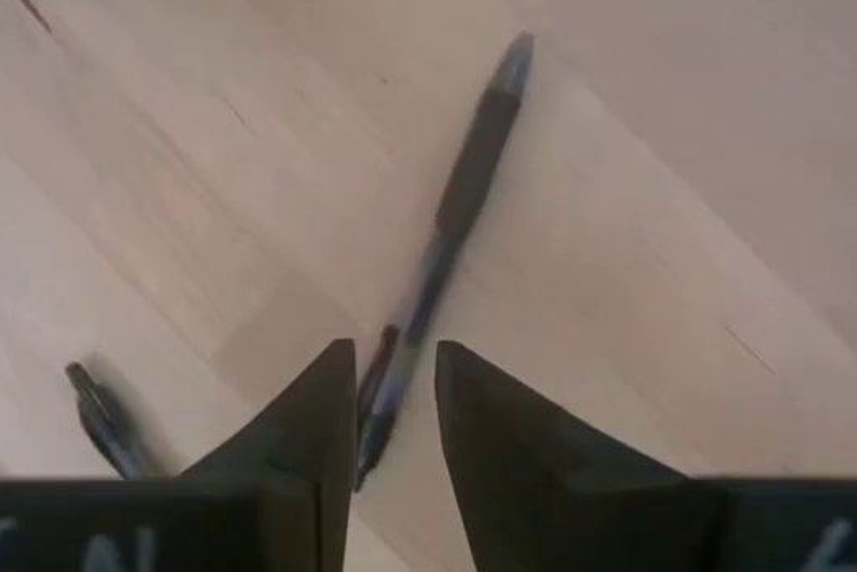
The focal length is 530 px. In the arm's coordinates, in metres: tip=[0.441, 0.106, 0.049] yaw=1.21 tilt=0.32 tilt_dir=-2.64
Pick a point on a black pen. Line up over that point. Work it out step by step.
Black pen: at (388, 375)
Spot straight below the gripper: (435, 310)
Gap right in the picture ≈ -0.013 m
Gap up in the picture ≈ -0.021 m
Picture right, in the arm's axes = (cos(yaw), sin(yaw)) = (cos(1.21), sin(1.21)) = (0.353, 0.936)
Picture up, in the arm's axes = (-sin(yaw), cos(yaw)) = (-0.936, 0.353)
Move = gap right * picture right + gap up * picture up = -0.013 * (0.353, 0.936) + (-0.021) * (-0.936, 0.353) = (0.015, -0.020) m
Target = tip + move = (0.441, 0.106) + (0.015, -0.020) = (0.456, 0.086) m
Distance to move = sqrt(0.015^2 + (-0.020)^2) = 0.025 m
Lined up already (within 0.02 m)? 0.025 >= 0.02, so no
